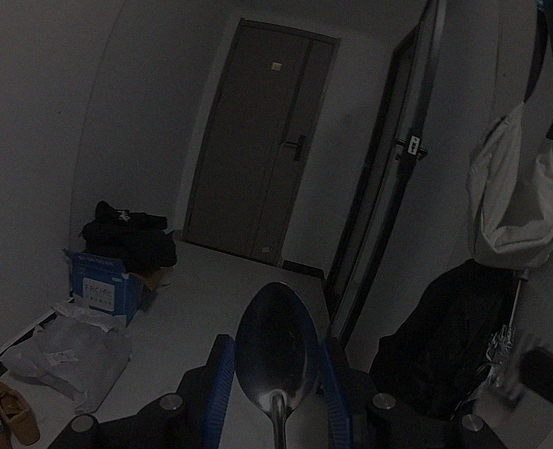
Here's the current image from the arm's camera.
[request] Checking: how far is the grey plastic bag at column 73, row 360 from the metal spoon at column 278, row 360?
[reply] 905mm
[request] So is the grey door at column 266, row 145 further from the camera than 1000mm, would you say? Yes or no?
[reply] yes
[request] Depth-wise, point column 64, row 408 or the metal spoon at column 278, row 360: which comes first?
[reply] the metal spoon at column 278, row 360
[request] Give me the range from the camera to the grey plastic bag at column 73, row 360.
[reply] 685mm
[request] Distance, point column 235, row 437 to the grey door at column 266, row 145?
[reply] 2067mm
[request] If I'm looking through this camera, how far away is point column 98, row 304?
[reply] 1093mm
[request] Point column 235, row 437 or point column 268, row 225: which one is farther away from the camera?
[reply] point column 268, row 225
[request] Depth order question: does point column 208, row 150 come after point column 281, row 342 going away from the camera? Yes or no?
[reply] yes
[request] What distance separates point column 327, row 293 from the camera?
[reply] 2148mm
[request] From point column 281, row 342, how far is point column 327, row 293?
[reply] 2118mm
